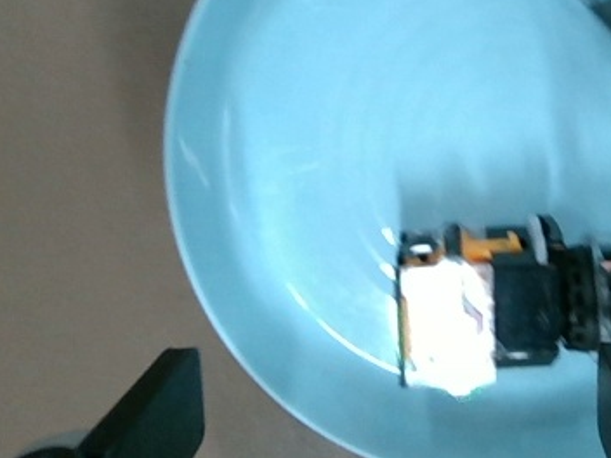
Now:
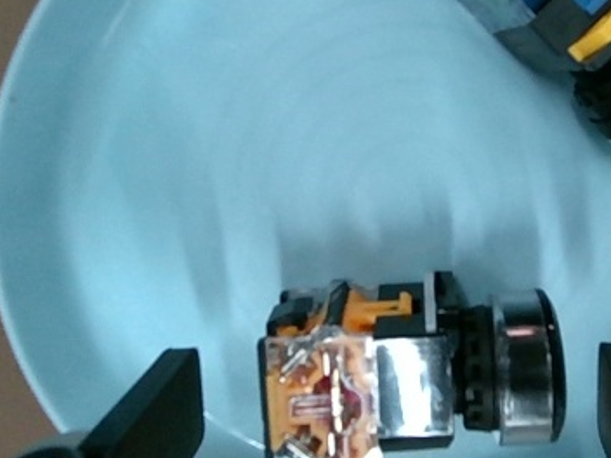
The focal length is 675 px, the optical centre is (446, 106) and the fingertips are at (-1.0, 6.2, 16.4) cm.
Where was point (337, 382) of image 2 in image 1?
[460, 306]
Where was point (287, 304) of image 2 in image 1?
[408, 242]
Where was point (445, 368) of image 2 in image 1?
[553, 295]
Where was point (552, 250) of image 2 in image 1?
out of view
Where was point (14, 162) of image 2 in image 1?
[188, 116]
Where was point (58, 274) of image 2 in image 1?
[220, 213]
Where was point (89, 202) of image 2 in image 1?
[243, 150]
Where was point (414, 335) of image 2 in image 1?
[525, 267]
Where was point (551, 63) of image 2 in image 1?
out of view
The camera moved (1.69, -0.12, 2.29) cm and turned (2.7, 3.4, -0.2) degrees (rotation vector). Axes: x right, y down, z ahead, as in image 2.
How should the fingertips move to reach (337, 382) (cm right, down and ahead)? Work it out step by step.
Same point in image 1: (460, 306)
Lens distortion: small
With the camera's turn undone = (460, 306) rotated by (-2.7, -3.4, 0.2) degrees = (419, 341)
Parallax in x = 419 - 337 = 82 px
Pixels from centre = 419 - 446 = -27 px
Depth = (focal length × move right - pixels from centre × move ahead) / parallax = (675 × 1.69 - (-27) × 2.29) / 82 = (1140.75 - (-61.83)) / 82 = 1202.58 / 82 = 14.7 cm
Right of the camera = (x - centre x) × depth / focal length = (337 - 446) × 14.7 / 675 = -2.4 cm
Down from the camera = (y - centre y) × depth / focal length = (382 - 106) × 14.7 / 675 = 6.0 cm
Offset = (right, down, depth) - fingertips = (-2.4, 6.0, 14.7) - (-1.0, 6.2, 16.4) = (-1.4, -0.2, -1.7) cm
Between the fingers? yes
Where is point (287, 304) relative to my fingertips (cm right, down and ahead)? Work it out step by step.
Same point in image 1: (408, 242)
Lens distortion: small
With the camera's turn undone = (408, 242) rotated by (-2.7, -3.4, 0.2) degrees = (366, 276)
Parallax in x = 366 - 287 = 79 px
Pixels from centre = 366 - 446 = -80 px
Depth = (focal length × move right - pixels from centre × move ahead) / parallax = (675 × 1.69 - (-80) × 2.29) / 79 = (1140.75 - (-183.2)) / 79 = 1323.95 / 79 = 16.8 cm
Right of the camera = (x - centre x) × depth / focal length = (287 - 446) × 16.8 / 675 = -4.0 cm
Down from the camera = (y - centre y) × depth / focal length = (304 - 106) × 16.8 / 675 = 4.9 cm
Offset = (right, down, depth) - fingertips = (-4.0, 4.9, 16.8) - (-1.0, 6.2, 16.4) = (-3.0, -1.3, 0.4) cm
Between the fingers? maybe
